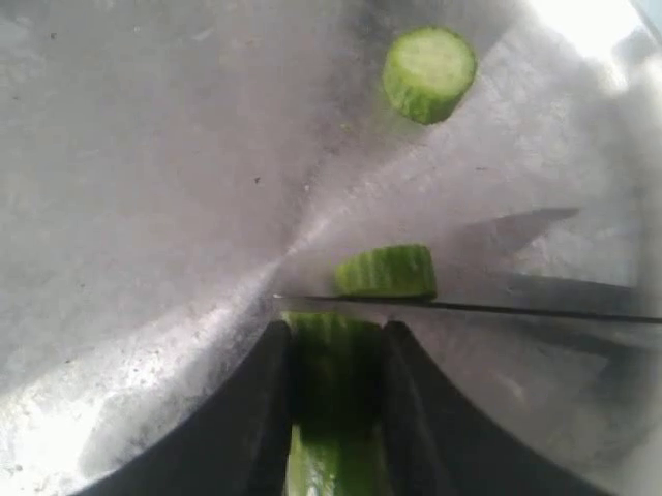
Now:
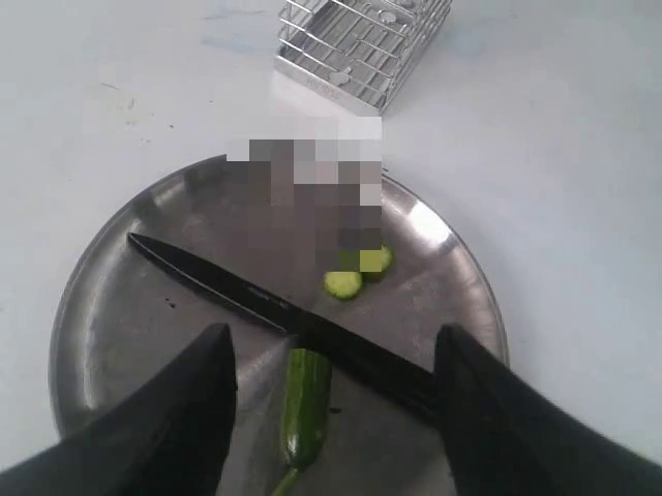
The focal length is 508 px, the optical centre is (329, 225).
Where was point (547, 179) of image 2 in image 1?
out of view
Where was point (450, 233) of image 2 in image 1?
out of view
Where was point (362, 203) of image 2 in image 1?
out of view
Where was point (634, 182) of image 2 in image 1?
out of view
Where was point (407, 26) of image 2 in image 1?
out of view
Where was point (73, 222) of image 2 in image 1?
out of view
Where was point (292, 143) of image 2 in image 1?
out of view
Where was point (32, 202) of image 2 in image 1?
out of view
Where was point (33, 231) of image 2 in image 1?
out of view
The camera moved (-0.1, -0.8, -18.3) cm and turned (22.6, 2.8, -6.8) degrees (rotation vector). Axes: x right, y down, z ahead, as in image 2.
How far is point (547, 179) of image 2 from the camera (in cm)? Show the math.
In image 1: out of view, so can't triangulate
Depth by eye ≈ 44.0 cm
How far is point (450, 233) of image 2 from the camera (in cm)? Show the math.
In image 1: out of view, so can't triangulate
Depth by eye ≈ 36.3 cm
